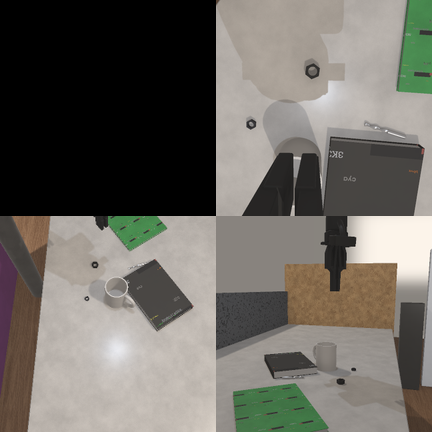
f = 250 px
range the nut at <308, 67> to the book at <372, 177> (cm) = 18.2
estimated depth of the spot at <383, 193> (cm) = 36.5
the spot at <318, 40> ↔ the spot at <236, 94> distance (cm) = 14.2
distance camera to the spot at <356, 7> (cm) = 34.3
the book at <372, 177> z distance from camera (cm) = 36.1
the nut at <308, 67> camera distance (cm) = 34.5
